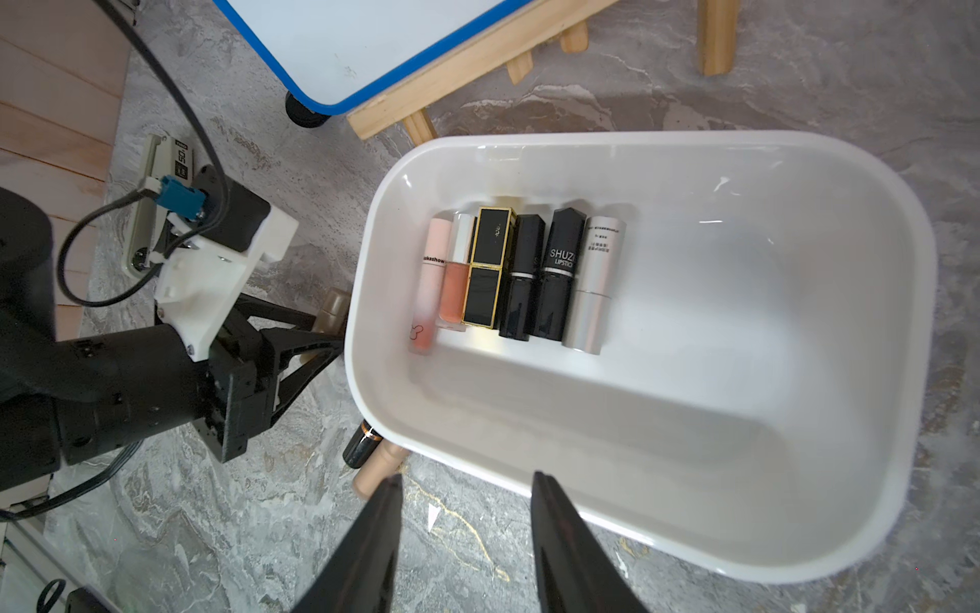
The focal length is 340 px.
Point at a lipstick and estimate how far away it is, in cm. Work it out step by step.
Pixel: (569, 220)
Edges: (545, 337), (570, 207)
Span in pixels = sqrt((570 - 545)^2 + (337 - 207)^2) = 132 px
Real span ≈ 7.5 cm
Depth = focal length * real span / span in pixels = 340 * 7.5 / 132 = 19.3 cm
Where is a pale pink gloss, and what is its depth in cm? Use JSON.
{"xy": [437, 241], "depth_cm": 24.5}
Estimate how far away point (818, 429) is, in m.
0.147
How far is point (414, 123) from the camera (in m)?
0.221
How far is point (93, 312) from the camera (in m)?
0.460
